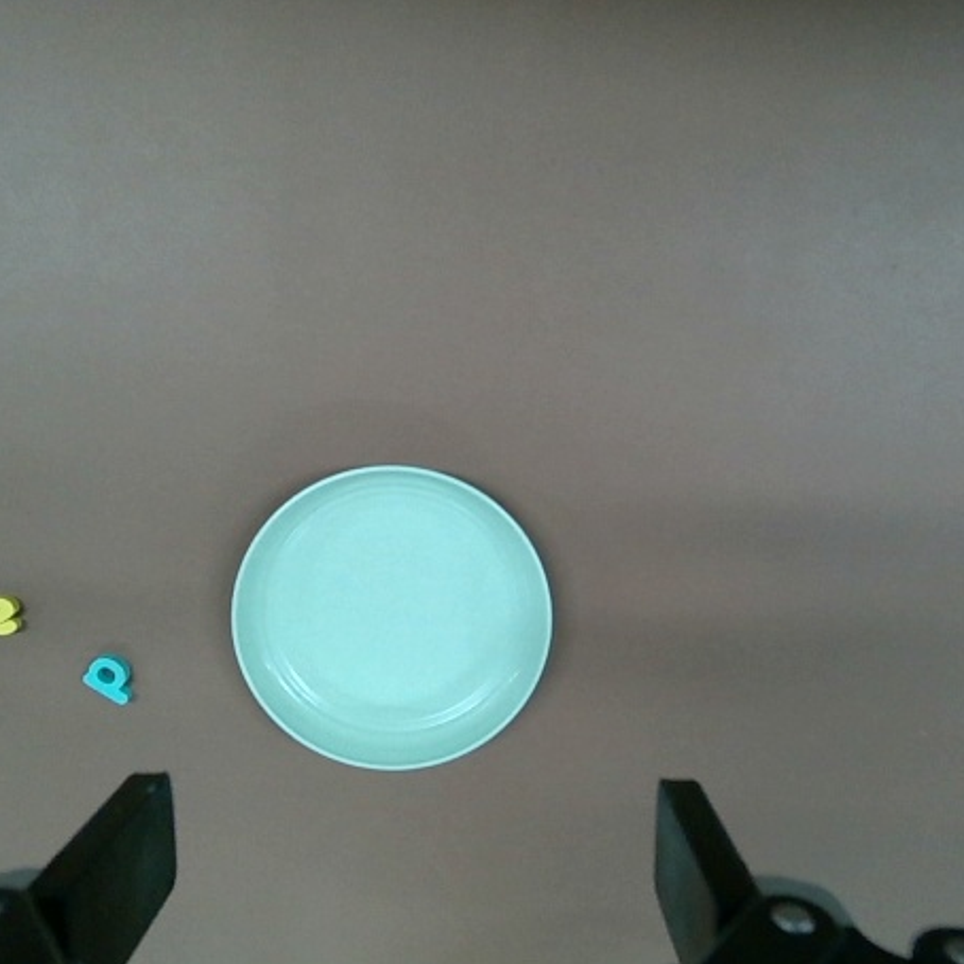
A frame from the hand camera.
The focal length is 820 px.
the round pale mint-green plate seen at (393, 599) left-right relation to gripper - Left
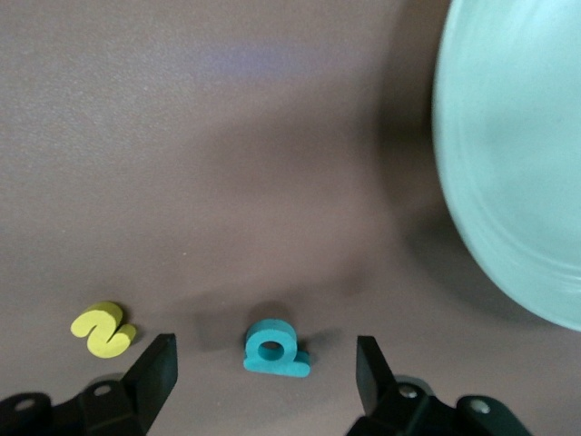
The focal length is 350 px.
the round pale mint-green plate seen at (507, 86) left-right relation to gripper - Right
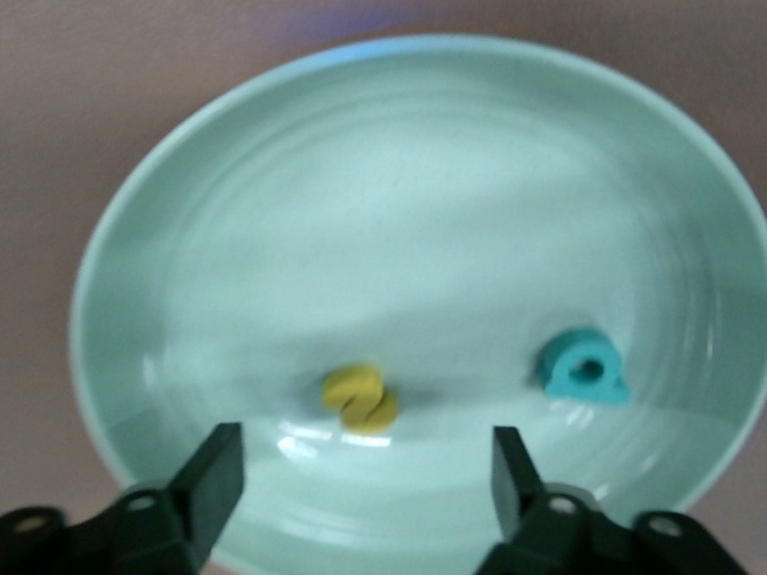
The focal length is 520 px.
the round pale mint-green plate seen at (416, 205) left-right relation to gripper - Right
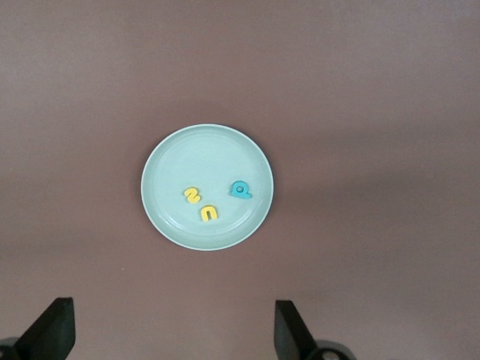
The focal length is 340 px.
the round pale mint-green plate seen at (207, 157) left-right relation to gripper - Right
